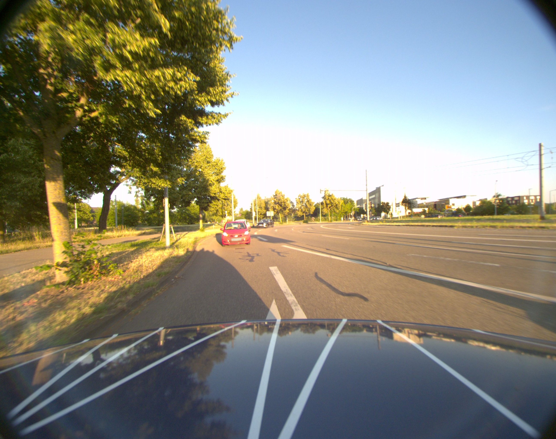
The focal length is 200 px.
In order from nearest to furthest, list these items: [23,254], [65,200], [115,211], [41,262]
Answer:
[41,262], [23,254], [65,200], [115,211]

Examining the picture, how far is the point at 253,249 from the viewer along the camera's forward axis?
10508 millimetres

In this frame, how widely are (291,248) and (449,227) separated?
14.4m

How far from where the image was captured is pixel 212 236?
19500 mm

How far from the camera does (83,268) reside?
16.0ft

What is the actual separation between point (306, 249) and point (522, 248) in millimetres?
8385

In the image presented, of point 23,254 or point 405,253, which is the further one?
point 23,254

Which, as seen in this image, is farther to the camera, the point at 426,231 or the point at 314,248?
the point at 426,231

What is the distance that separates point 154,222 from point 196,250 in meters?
60.2

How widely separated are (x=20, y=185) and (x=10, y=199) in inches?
37.3

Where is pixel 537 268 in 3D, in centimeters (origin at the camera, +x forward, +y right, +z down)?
(515, 681, 124)

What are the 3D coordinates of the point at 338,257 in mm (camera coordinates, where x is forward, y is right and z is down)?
(7706, 2339, 1405)

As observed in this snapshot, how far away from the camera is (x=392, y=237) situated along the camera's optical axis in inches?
486

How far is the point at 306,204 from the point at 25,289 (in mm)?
57393

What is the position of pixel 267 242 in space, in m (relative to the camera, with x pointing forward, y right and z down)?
(12.87, -0.76, 1.40)

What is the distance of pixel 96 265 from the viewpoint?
5.41m

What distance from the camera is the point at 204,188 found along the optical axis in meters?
21.5

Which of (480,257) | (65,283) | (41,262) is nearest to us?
(65,283)

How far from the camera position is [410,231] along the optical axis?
594 inches

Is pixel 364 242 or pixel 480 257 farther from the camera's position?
pixel 364 242

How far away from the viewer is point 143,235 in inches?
871

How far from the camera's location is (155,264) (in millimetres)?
7383

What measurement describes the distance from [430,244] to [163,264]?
11.9m
